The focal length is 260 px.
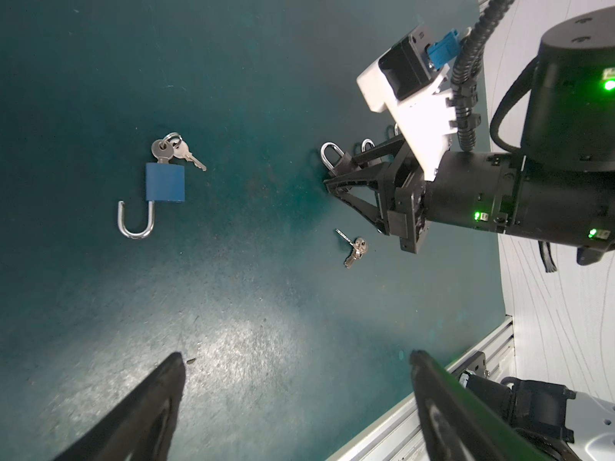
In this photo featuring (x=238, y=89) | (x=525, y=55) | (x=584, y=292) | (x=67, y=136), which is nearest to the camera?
(x=67, y=136)

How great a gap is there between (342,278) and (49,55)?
0.941 feet

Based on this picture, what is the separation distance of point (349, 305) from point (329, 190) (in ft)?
0.41

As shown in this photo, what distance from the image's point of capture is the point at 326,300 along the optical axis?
280 millimetres

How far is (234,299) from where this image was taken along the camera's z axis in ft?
0.70

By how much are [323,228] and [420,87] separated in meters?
0.15

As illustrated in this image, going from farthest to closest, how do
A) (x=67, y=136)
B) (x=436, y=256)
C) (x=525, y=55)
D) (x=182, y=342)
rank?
(x=525, y=55), (x=436, y=256), (x=182, y=342), (x=67, y=136)

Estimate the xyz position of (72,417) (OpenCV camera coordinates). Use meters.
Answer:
(-0.139, 0.103, 0.150)

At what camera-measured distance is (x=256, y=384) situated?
226mm

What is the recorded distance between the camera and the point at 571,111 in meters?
0.13

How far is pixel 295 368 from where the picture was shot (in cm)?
25.3

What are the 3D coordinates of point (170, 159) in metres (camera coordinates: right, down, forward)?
(-0.099, -0.048, 0.180)

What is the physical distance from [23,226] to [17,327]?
5.2cm

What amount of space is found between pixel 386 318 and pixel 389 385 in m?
0.08

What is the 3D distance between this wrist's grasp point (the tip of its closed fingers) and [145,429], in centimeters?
4.7

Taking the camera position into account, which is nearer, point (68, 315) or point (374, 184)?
point (68, 315)

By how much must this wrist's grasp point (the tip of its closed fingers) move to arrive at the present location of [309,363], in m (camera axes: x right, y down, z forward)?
(0.006, 0.076, 0.167)

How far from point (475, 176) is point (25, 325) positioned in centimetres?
29.4

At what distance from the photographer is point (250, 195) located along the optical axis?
226 millimetres

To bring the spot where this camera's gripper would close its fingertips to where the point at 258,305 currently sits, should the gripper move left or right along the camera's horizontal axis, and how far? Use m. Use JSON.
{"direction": "left", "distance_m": 0.039}

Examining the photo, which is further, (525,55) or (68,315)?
(525,55)

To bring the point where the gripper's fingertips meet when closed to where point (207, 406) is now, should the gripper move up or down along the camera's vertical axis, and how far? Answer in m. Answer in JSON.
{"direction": "down", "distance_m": 0.078}

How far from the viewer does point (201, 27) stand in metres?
0.20

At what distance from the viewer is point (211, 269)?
20.3cm

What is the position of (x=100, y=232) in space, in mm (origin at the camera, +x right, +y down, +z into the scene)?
(-132, 1, 159)

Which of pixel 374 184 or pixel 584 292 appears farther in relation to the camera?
pixel 584 292

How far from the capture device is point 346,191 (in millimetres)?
281
